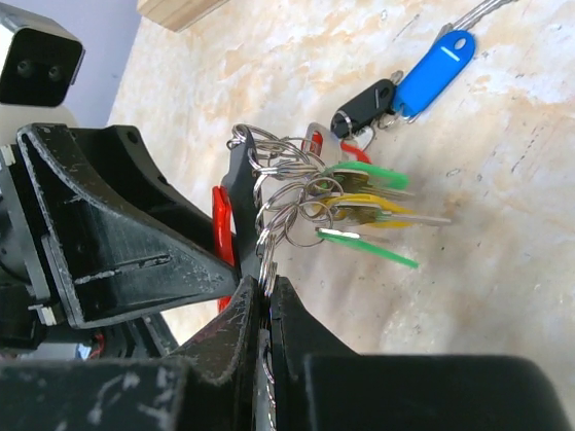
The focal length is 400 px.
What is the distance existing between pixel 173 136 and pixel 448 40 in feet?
1.023

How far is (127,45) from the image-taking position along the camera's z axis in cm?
65.5

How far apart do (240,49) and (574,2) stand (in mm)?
262

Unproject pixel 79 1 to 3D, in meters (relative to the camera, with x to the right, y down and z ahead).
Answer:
(-0.309, -0.317, 0.598)

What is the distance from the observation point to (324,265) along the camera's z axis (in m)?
0.242

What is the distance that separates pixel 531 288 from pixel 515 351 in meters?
0.026

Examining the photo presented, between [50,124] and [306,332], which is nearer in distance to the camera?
[306,332]

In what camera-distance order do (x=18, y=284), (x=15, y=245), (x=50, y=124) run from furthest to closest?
(x=18, y=284) > (x=15, y=245) > (x=50, y=124)

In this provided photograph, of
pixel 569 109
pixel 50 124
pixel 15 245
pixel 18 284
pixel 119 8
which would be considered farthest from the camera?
pixel 119 8

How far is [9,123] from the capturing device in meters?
0.201

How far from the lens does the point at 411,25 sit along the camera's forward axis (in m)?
0.229

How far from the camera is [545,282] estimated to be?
0.511 feet

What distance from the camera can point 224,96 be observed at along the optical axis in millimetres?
372

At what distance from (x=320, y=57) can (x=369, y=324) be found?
0.600 feet

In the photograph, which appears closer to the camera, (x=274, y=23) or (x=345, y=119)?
(x=345, y=119)

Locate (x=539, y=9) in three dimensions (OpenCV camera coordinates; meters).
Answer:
(0.110, -0.090, 0.180)

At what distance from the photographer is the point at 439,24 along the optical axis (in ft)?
0.708

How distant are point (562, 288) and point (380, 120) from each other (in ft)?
0.408

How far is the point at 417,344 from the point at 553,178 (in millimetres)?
92

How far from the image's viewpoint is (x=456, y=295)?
18.0cm

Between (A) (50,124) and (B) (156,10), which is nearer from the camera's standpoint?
(A) (50,124)

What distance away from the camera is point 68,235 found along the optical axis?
188mm

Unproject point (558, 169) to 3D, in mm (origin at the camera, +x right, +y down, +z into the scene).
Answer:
(108, -18, 161)
